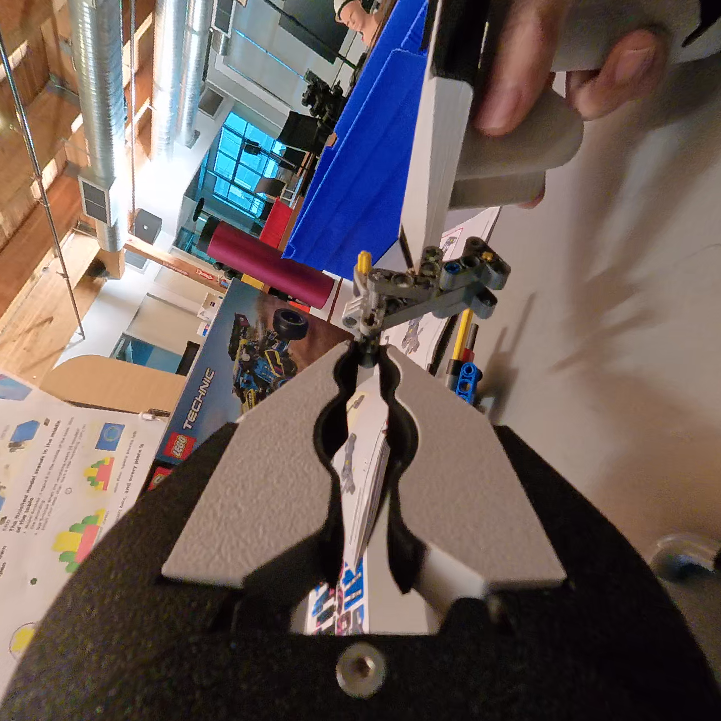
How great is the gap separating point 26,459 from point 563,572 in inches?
21.72

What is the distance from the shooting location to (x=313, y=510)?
7.3 centimetres

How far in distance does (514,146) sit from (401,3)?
42.5 cm

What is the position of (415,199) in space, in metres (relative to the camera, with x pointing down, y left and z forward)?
(-0.058, -0.021, 0.154)

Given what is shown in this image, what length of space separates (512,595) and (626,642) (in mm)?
15

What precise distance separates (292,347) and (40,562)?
32.7cm

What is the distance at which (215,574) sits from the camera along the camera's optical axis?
2.45 inches

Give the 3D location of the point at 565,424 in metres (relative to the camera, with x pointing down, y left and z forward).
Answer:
(0.027, -0.083, 0.160)

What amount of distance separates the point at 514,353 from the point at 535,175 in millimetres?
81

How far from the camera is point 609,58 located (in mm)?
158

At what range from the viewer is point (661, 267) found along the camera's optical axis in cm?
15.3

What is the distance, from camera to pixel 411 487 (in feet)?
0.257

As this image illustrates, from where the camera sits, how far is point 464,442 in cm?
9.0

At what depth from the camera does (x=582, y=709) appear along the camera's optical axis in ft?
0.142

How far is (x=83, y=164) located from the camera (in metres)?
5.108

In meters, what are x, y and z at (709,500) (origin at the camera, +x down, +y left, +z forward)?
(0.039, -0.096, 0.107)

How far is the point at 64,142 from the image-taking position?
453.1 cm
